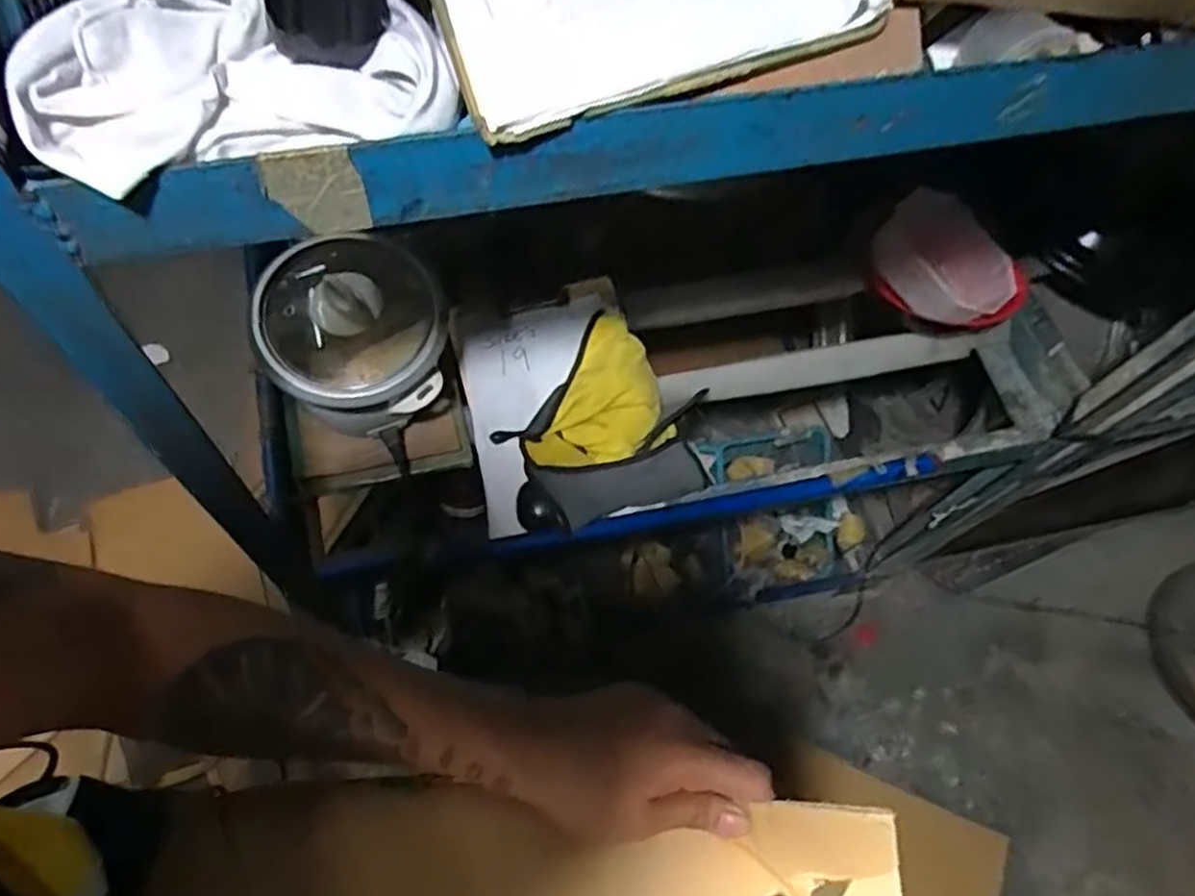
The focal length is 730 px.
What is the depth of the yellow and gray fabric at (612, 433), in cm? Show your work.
Edges: (522, 456), (701, 397)
True size ≈ 22.7 cm
Size in the image = √((701 − 522)² + (456 − 397)²) = 188 px
Depth = focal length × true size / size in the image = 730 × 22.7 / 188 = 88.1 cm
